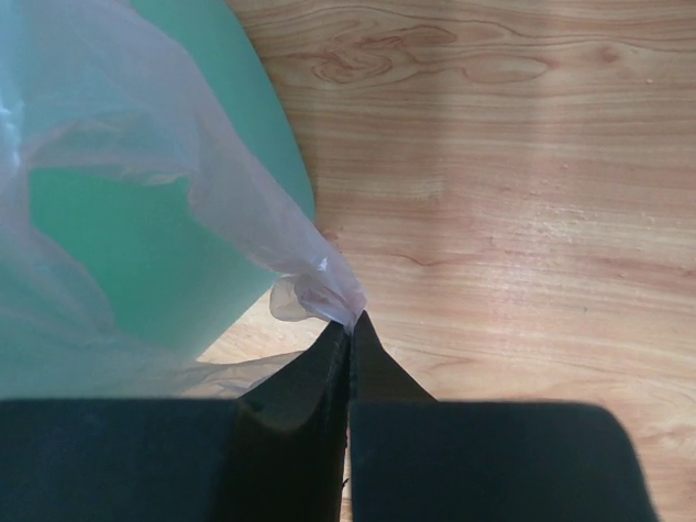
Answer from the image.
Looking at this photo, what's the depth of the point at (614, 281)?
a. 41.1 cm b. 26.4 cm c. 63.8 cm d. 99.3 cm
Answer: b
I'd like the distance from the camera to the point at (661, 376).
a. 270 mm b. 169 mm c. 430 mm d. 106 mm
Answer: a
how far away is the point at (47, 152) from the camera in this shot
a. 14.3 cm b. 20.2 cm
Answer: a
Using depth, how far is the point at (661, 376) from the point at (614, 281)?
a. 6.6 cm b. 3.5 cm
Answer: a
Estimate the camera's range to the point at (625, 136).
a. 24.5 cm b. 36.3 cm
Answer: a
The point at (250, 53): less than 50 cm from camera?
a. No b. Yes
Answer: b
